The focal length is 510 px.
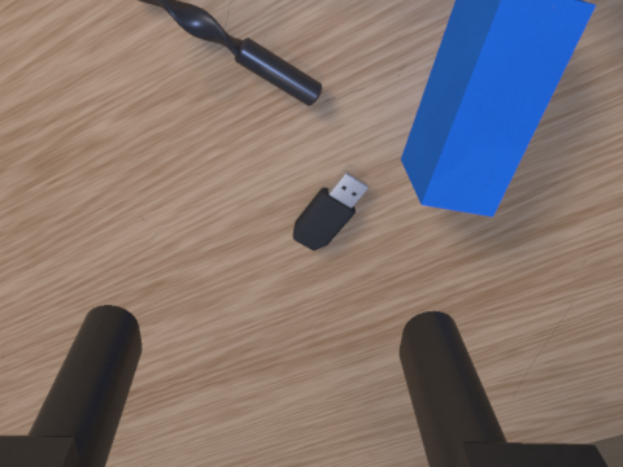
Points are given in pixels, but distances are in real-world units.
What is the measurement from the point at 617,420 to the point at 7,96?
0.367 meters

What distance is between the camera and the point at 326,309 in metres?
0.259

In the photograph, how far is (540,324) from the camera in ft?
0.891

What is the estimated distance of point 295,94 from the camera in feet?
0.617

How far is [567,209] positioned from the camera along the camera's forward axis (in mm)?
233

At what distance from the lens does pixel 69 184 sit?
0.213 meters

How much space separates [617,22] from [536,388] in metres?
0.198

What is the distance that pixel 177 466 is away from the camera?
328mm

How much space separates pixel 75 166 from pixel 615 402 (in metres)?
0.320

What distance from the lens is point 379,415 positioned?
30.8 centimetres

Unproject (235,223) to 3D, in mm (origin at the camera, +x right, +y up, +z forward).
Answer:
(-34, 4, 228)

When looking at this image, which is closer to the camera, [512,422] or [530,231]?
[530,231]

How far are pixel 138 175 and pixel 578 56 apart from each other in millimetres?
178

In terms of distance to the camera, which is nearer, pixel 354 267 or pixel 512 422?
pixel 354 267

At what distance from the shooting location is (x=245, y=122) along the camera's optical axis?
20.2cm

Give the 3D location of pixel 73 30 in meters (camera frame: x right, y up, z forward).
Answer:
(-0.086, 0.073, 0.180)
